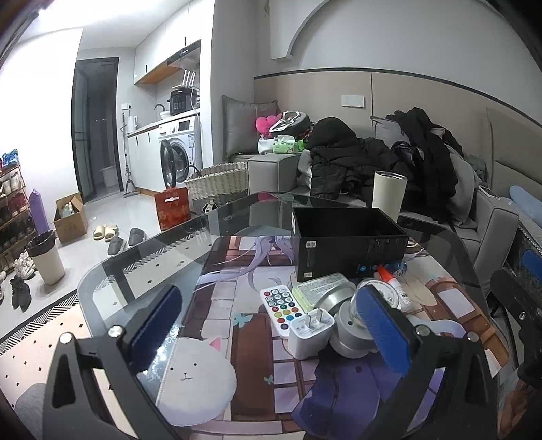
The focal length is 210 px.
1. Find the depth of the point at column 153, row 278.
Estimated at 31 centimetres.
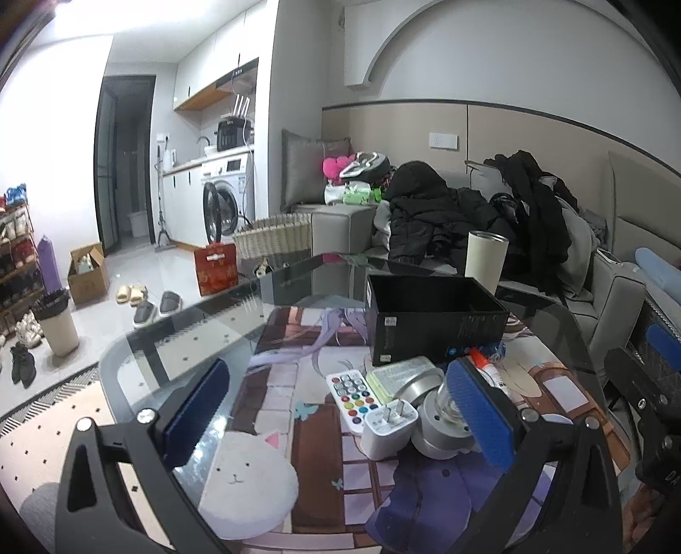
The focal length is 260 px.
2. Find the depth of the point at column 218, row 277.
Estimated at 148 centimetres.
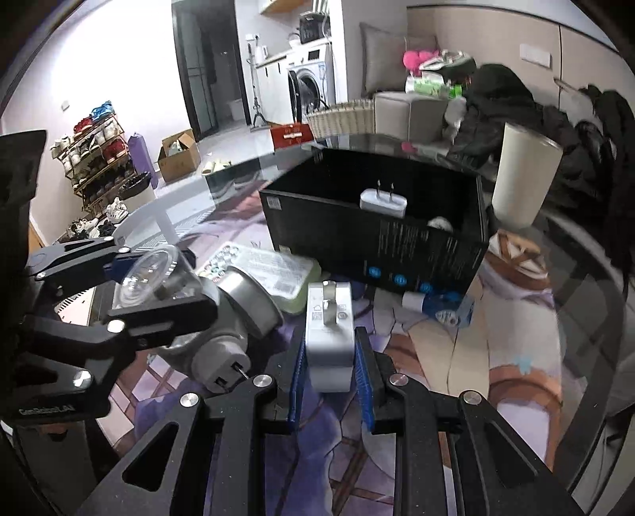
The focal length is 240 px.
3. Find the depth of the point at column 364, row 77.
Estimated at 109 centimetres.
